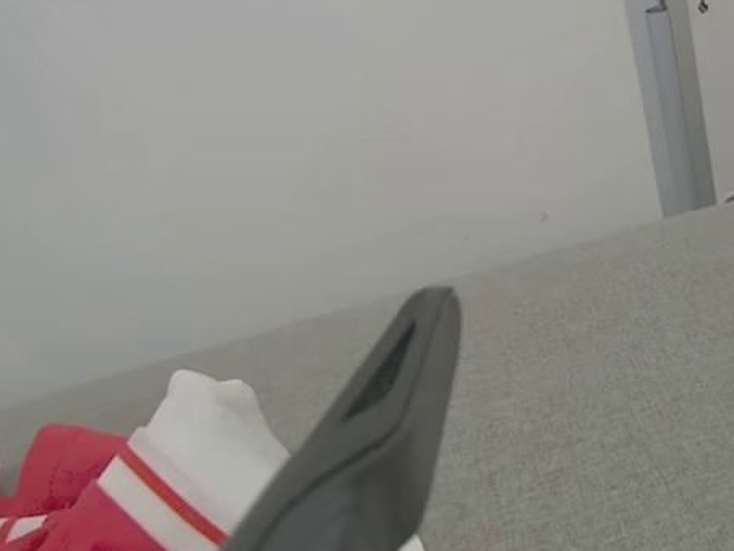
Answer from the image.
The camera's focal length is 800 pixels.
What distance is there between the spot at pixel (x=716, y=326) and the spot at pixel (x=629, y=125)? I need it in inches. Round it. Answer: 12 in
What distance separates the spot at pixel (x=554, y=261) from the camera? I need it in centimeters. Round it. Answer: 46 cm
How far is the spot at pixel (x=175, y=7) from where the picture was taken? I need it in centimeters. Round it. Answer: 57 cm
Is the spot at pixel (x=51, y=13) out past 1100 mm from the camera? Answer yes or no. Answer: No
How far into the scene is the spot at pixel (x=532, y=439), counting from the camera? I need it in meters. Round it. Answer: 0.33 m
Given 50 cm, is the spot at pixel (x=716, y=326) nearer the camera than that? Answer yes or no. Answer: Yes
